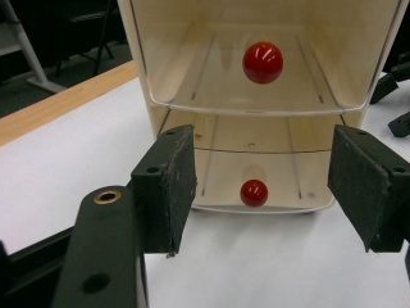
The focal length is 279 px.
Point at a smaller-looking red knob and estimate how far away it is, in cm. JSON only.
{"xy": [254, 193], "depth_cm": 16.8}
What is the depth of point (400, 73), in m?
0.343
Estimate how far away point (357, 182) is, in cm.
9.2
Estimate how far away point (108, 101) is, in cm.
36.4
